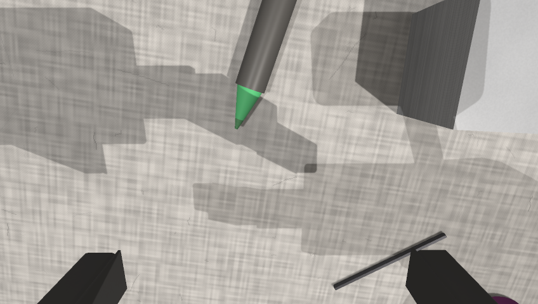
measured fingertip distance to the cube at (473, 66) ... 11.1 centimetres
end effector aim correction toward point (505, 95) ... right by 9.4 centimetres and up by 6.2 centimetres
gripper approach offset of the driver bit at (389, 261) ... 6.8 centimetres
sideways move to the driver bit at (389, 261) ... right by 8.0 centimetres
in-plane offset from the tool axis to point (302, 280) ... right by 2.5 centimetres and down by 6.6 centimetres
